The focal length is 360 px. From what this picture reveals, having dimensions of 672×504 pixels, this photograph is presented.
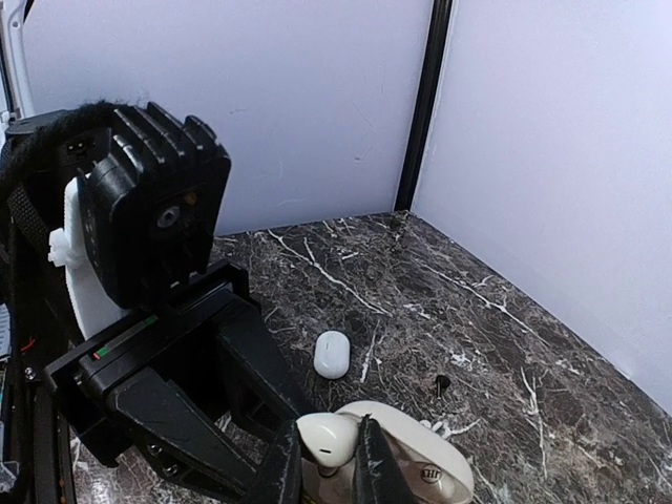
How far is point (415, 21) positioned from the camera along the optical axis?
65.0cm

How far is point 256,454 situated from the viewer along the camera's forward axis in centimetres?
29.6

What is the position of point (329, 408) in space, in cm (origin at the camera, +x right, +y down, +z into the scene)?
(0.3, 16.2, 35.2)

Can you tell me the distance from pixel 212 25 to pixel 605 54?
0.635 meters

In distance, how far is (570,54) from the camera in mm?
445

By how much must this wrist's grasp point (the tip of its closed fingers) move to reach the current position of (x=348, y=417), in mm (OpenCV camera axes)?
(6, -6, 0)

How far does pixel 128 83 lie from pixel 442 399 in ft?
2.058

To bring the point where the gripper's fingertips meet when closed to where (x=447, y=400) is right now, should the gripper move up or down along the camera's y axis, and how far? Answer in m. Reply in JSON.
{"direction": "down", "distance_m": 0.117}

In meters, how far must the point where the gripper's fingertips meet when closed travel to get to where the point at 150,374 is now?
0.061

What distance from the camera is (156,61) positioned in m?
0.469

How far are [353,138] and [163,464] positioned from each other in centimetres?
71.0

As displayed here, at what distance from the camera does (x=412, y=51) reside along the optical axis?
27.13 inches

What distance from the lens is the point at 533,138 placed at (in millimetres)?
551

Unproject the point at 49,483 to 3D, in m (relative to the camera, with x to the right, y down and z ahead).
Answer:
(-0.250, 0.208, 0.212)

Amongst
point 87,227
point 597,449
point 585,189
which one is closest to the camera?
point 87,227

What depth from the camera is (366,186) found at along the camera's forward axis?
0.817m

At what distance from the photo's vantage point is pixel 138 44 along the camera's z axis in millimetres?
441

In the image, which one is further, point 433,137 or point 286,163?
point 433,137

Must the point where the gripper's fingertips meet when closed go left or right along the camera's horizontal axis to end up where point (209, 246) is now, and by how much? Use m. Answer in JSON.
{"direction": "left", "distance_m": 0.035}

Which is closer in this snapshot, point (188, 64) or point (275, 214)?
point (188, 64)

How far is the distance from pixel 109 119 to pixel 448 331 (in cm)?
48.9

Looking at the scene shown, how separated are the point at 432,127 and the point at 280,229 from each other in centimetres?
41.9

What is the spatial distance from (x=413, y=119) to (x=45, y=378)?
831mm

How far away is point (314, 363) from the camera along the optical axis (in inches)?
15.40

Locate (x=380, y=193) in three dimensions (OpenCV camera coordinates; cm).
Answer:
(13.1, -14.2, 85.0)

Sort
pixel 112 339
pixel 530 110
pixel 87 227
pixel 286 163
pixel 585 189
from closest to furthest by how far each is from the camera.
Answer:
1. pixel 87 227
2. pixel 112 339
3. pixel 585 189
4. pixel 530 110
5. pixel 286 163

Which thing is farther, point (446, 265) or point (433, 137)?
point (433, 137)
